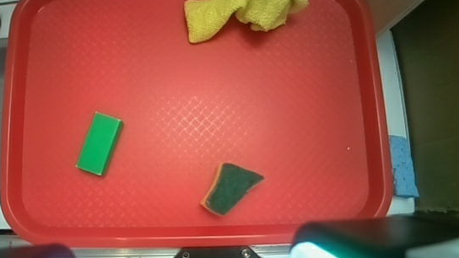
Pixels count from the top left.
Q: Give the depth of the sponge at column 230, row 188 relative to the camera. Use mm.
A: 271 millimeters
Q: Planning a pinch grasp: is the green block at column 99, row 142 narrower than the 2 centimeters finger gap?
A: no
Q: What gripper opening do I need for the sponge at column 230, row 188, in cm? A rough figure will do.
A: 3 centimeters
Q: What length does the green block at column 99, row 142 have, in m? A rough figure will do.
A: 0.06 meters
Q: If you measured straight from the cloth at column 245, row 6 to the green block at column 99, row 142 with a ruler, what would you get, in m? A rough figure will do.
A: 0.20 meters
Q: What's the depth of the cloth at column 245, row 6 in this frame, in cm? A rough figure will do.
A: 28 centimeters
